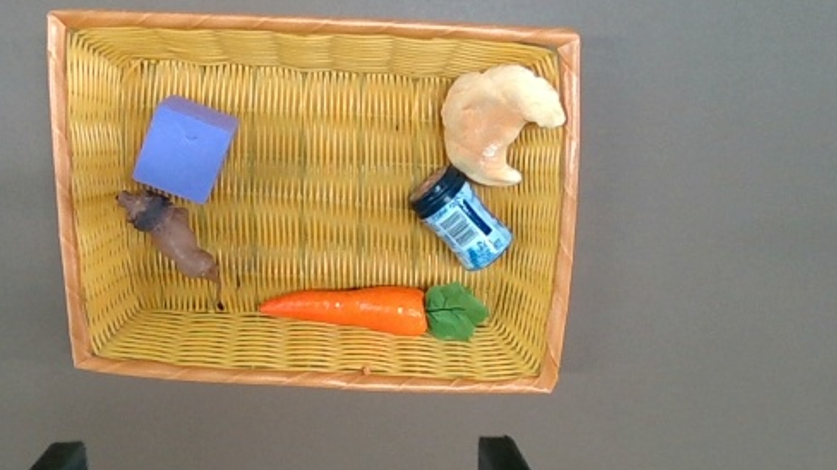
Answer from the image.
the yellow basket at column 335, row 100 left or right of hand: right
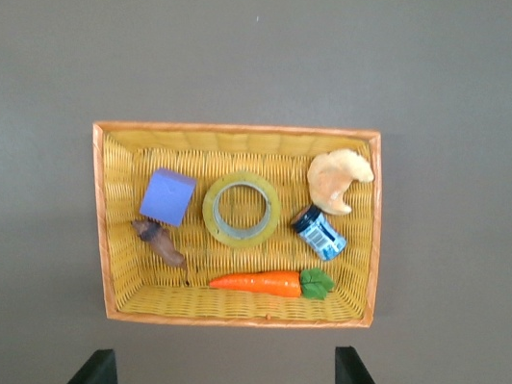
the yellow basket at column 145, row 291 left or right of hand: left
